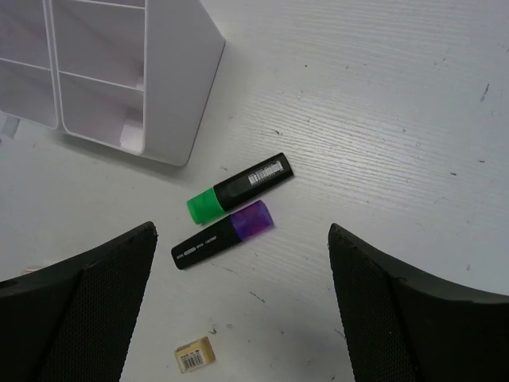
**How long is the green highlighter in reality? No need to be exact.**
0.10 m

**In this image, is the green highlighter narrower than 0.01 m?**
no

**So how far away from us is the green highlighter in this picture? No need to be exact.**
0.28 m

